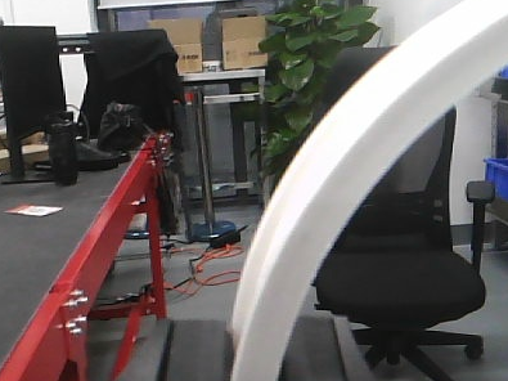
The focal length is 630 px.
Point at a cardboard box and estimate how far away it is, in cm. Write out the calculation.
Location: (247, 39)
Opposite edges: (223, 43), (259, 43)
Apparent size = 259 − 223 = 36 px
Physical size ≈ 20.1 cm
Depth = focal length × physical size / apparent size = 630 × 20.1 / 36 = 351.8 cm
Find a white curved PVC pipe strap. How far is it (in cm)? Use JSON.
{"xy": [413, 85], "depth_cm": 7.7}
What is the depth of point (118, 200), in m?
1.631
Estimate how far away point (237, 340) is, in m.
0.091
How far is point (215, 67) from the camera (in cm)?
373.2
